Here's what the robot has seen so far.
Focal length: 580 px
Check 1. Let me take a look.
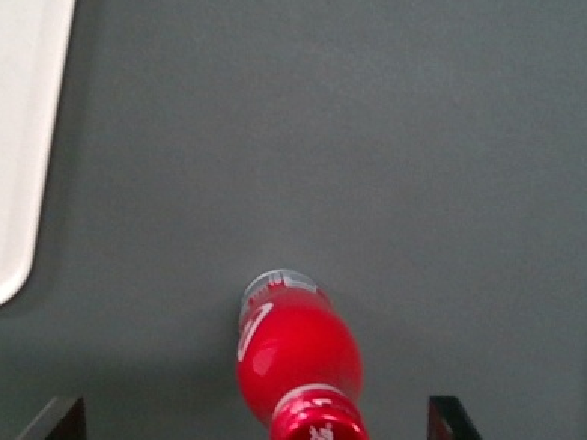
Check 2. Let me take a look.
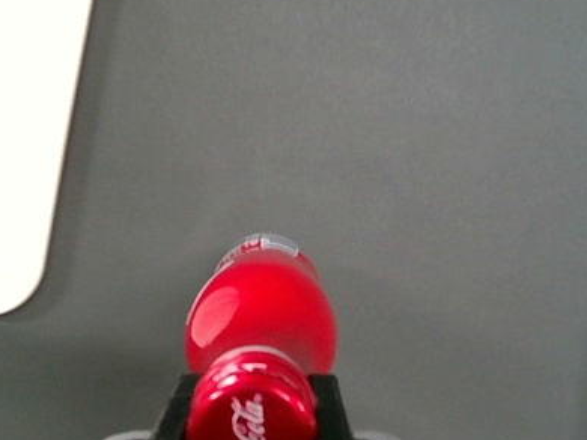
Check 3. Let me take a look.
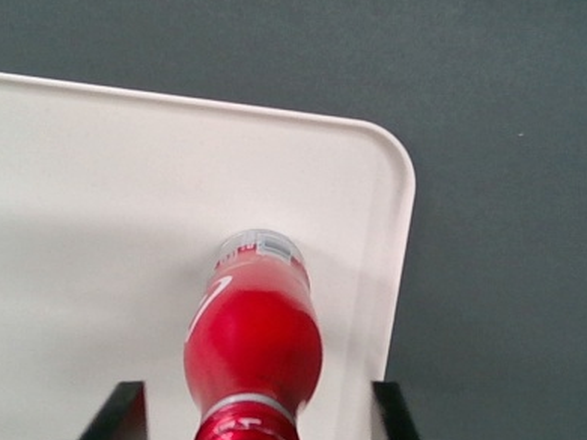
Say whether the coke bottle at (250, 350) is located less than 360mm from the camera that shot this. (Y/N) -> Y
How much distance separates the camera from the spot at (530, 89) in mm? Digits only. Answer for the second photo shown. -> 344
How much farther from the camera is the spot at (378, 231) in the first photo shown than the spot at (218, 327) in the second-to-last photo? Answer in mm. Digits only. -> 192
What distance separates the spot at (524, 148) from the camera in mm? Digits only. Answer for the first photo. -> 353
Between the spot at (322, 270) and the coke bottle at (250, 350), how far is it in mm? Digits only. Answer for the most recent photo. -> 145
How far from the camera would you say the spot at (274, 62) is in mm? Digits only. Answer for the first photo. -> 334
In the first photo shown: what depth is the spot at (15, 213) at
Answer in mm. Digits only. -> 324
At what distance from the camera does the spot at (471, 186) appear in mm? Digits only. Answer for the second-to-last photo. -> 345
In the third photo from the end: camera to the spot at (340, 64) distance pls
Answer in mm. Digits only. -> 338
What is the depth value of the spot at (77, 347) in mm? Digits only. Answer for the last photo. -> 311
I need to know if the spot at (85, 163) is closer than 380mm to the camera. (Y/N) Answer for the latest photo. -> Y
